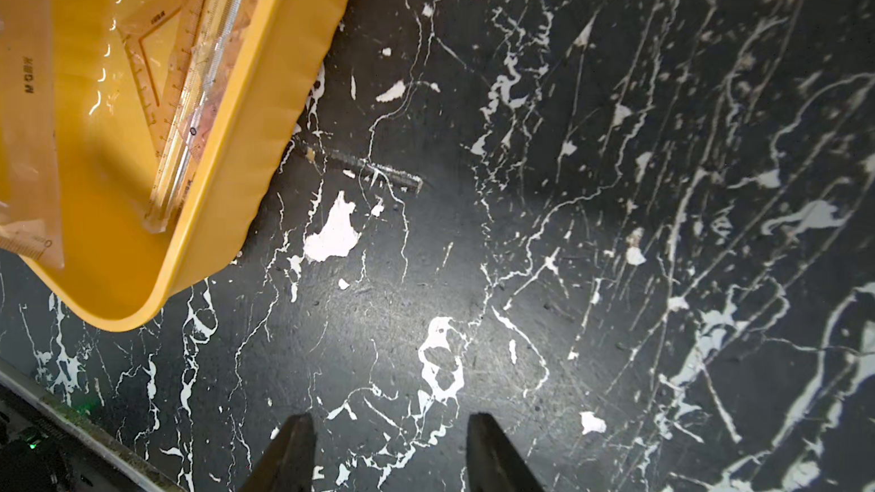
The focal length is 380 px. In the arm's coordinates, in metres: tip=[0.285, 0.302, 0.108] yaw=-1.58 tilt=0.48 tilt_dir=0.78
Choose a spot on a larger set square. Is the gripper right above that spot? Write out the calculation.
Larger set square: at (26, 80)
Going straight down, the gripper lands at: (464, 301)
Offset right in the image ≈ -0.233 m
Offset up in the image ≈ 0.104 m
Image right, in the arm's axes = (cos(yaw), sin(yaw)) = (cos(-1.58), sin(-1.58)) = (-0.009, -1.000)
Image up, in the arm's axes = (-sin(yaw), cos(yaw)) = (1.000, -0.009)
Move = offset right * image right + offset up * image up = -0.233 * (-0.009, -1.000) + 0.104 * (1.000, -0.009) = (0.106, 0.232) m
Target = tip + move = (0.285, 0.302) + (0.106, 0.232) = (0.391, 0.534) m
Length of the move = sqrt(0.106^2 + 0.232^2) = 0.255 m
Lined up (within 0.02 m)? 0.255 >= 0.02, so no
